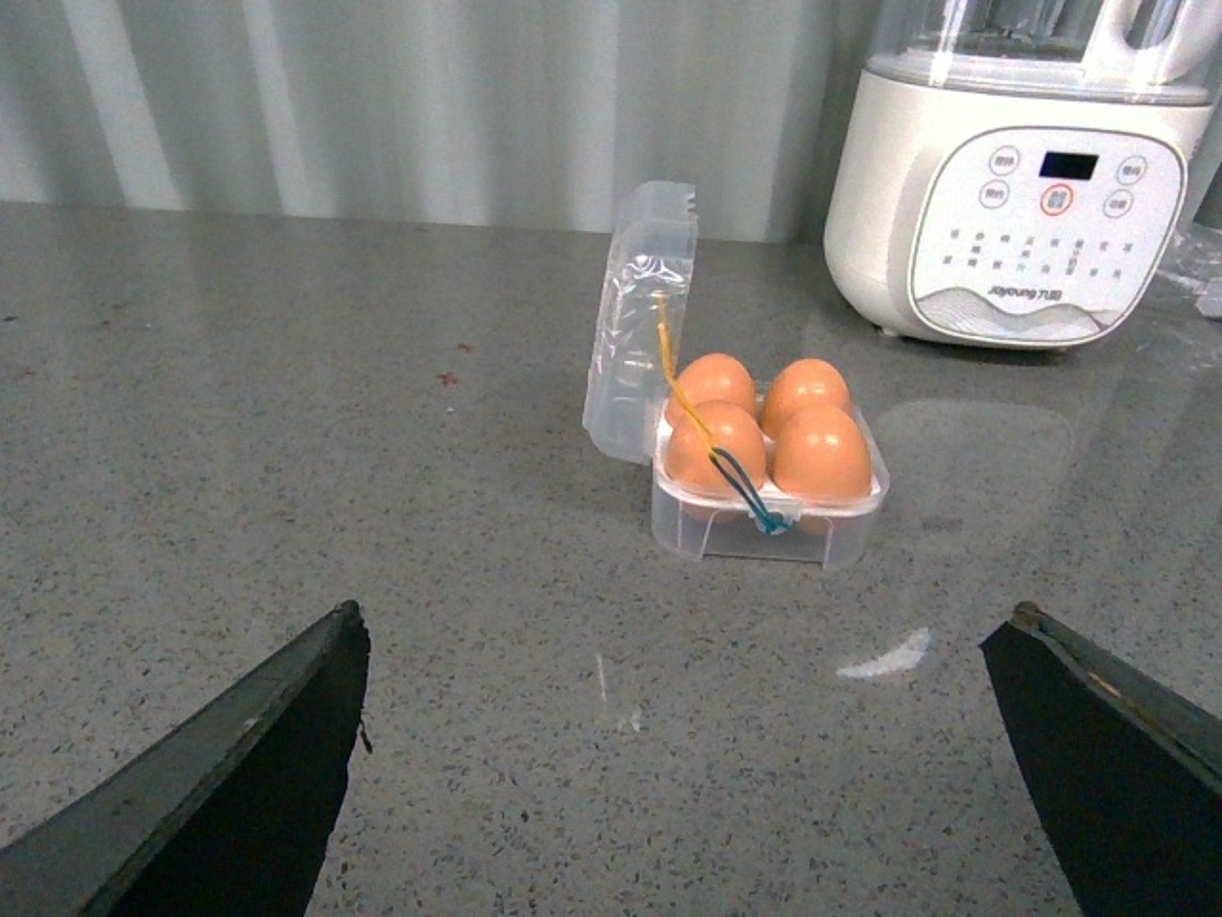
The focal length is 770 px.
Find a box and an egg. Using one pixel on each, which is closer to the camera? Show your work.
Box: pixel (652, 258), depth ≈ 26.9 cm
Egg: pixel (808, 383), depth ≈ 34.7 cm
Depths: 26.9 < 34.7
Answer: box
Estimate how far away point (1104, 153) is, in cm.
44.2
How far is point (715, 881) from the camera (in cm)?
21.1
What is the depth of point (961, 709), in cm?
26.6
